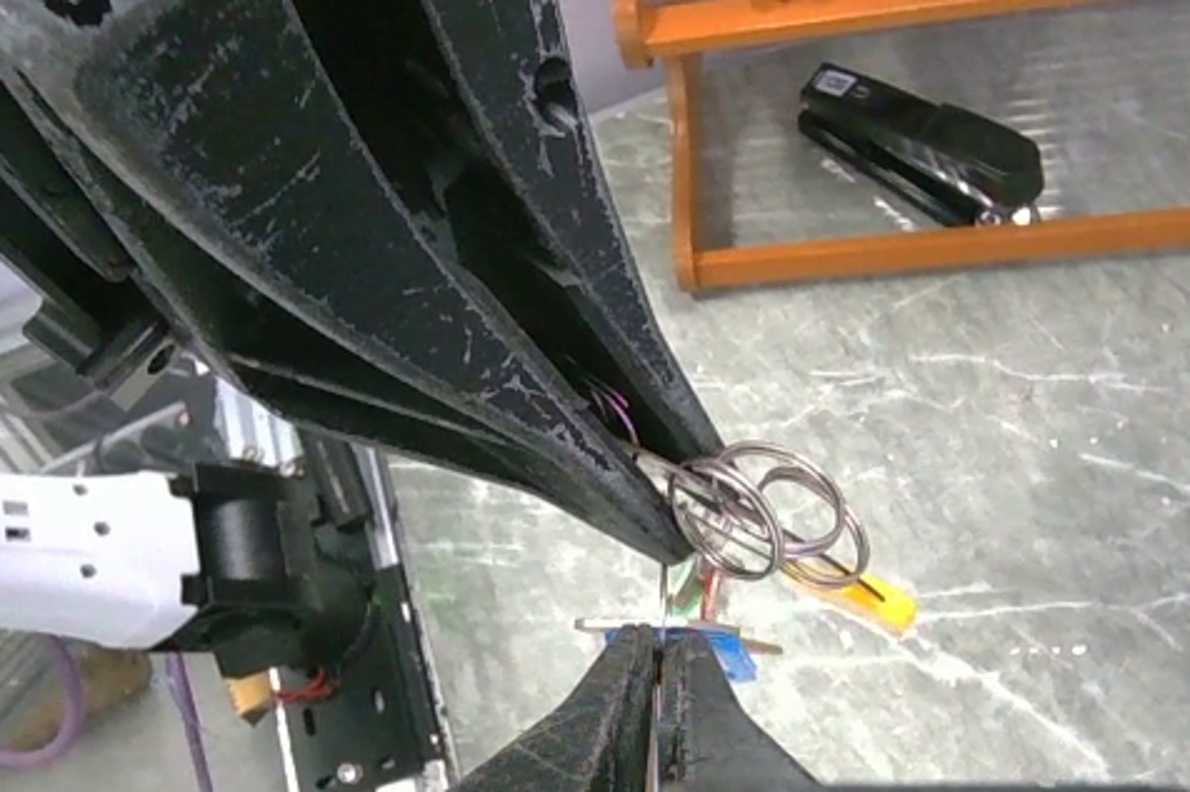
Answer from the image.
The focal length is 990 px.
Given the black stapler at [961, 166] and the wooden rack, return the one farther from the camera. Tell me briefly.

The black stapler, by depth.

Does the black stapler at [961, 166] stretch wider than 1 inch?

Yep.

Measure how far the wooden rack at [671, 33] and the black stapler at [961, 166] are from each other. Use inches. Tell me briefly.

Roughly 6.8 inches.

